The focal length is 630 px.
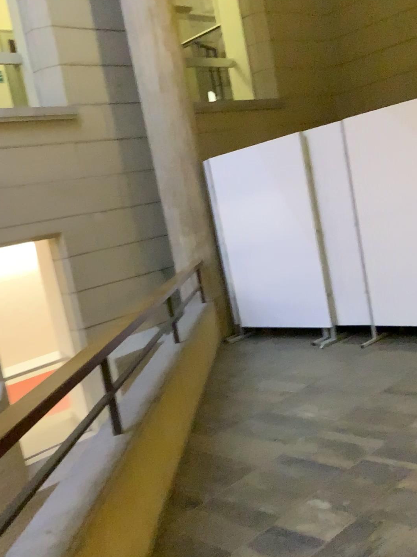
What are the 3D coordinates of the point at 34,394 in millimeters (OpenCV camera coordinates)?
(-581, 389, 2101)

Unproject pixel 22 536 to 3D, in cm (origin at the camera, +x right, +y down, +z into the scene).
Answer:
(-60, 83, 201)

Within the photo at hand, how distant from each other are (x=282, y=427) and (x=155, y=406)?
0.91 metres

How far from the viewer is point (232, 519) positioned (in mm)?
2906

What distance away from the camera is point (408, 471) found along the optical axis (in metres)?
3.03

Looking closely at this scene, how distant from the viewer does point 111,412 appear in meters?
3.15

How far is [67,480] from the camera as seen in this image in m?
2.44

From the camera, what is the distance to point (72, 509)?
2.21 m

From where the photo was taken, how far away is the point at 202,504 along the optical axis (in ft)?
10.2

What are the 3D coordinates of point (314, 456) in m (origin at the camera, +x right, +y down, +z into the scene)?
(0.58, 0.98, 3.41)

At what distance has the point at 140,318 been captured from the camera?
3.79 meters

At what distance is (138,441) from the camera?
2.99 meters

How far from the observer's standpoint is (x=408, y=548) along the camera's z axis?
7.88ft
